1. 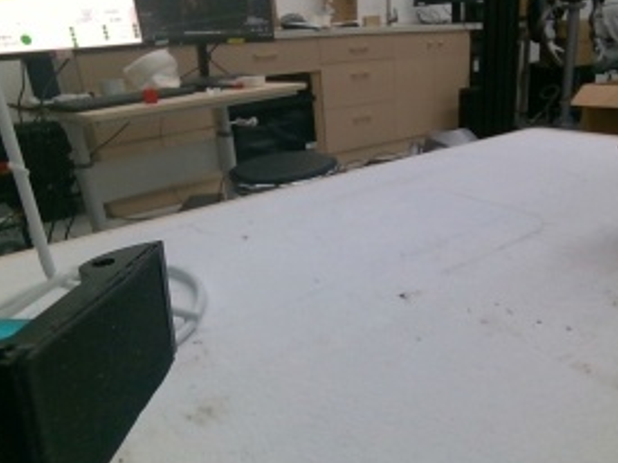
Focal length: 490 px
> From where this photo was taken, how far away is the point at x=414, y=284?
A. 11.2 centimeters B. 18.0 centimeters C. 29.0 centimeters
C
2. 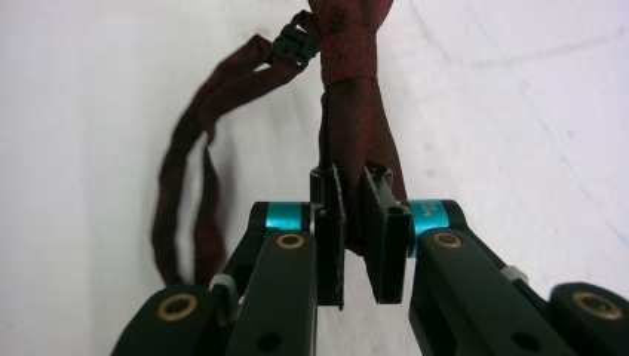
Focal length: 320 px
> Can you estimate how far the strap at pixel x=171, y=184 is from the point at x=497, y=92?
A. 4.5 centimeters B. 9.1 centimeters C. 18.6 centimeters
C
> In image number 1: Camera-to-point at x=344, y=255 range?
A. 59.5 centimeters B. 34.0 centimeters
B
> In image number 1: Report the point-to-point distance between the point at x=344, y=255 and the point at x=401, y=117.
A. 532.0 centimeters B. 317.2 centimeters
B
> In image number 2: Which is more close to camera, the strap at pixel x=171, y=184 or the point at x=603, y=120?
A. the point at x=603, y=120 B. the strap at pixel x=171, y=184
B
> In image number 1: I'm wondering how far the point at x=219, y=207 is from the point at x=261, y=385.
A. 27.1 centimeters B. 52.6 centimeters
A
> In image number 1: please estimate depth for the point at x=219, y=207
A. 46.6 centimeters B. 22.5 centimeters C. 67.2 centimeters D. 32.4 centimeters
A
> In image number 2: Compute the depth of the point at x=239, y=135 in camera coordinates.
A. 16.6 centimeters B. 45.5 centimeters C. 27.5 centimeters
A
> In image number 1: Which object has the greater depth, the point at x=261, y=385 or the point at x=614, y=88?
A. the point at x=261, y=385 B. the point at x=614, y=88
B
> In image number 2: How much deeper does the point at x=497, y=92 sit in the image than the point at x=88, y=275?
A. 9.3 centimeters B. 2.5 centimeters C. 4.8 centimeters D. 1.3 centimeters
C
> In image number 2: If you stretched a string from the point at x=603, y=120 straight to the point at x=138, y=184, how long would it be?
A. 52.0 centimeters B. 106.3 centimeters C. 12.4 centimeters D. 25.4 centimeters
D
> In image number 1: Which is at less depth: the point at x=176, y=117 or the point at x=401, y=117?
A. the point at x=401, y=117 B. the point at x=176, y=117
B
